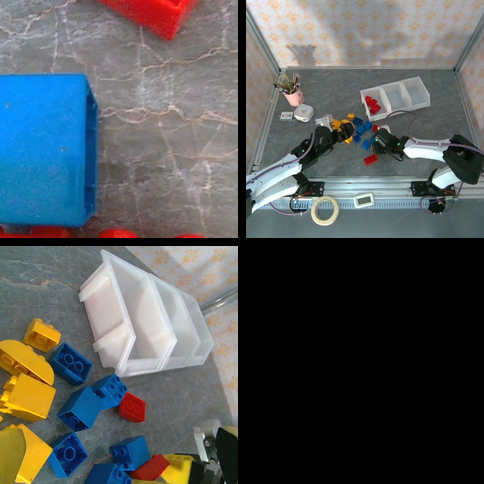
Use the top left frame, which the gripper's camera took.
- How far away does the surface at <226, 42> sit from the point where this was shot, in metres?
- 0.109 metres.
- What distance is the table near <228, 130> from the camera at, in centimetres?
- 10.5 centimetres.
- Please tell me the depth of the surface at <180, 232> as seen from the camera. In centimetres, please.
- 10.1 centimetres.
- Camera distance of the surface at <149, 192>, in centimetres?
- 10.3 centimetres.
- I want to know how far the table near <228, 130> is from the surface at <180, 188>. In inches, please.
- 0.8 inches.
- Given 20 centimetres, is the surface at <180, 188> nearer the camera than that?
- Yes.
